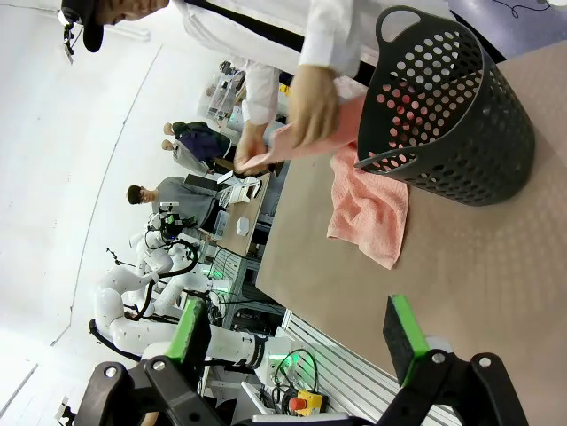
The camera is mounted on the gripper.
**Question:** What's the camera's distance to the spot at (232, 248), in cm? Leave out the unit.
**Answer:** 235.6

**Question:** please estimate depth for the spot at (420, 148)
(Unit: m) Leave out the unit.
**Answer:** 0.307

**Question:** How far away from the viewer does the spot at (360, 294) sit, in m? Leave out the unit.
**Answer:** 0.671

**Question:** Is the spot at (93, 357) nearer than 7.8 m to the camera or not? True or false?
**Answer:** true

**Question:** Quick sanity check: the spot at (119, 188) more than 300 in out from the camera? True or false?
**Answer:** false

